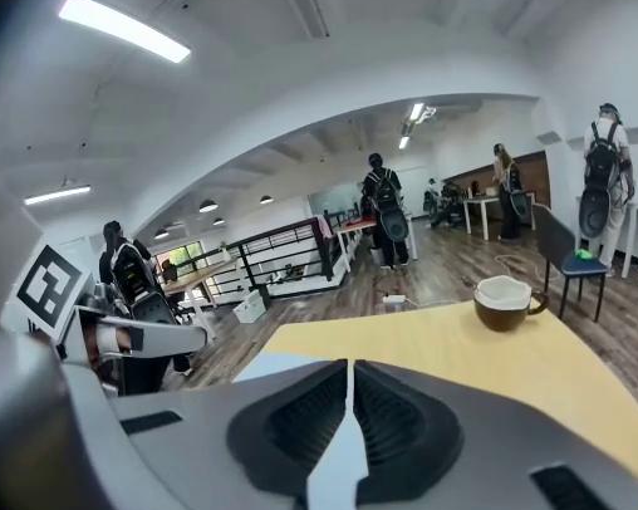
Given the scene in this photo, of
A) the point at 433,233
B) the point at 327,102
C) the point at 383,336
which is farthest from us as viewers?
the point at 433,233

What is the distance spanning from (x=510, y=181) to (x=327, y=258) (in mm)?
3313

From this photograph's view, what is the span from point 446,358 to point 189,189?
4.088 metres

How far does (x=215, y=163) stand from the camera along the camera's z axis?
2721 millimetres

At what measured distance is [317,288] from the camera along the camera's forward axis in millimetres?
2706

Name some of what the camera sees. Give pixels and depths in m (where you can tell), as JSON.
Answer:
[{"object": "cup", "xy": [506, 300], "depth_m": 0.200}, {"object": "folder", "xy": [335, 477]}]

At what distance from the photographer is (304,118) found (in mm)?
2197

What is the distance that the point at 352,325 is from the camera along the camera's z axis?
1.330 feet

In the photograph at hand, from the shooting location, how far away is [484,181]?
359.3 cm

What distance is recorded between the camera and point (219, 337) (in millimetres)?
2397

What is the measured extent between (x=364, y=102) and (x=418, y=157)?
4059mm

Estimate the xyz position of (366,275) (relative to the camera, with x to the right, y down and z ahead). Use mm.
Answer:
(704, 312, 2761)

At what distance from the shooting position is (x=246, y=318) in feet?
8.208

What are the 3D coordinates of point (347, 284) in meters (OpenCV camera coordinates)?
(0.401, 0.425, 2.666)

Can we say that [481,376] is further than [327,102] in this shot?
No

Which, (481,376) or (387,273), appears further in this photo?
(387,273)

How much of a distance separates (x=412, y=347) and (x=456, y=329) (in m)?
0.092

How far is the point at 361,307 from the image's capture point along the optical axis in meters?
1.931
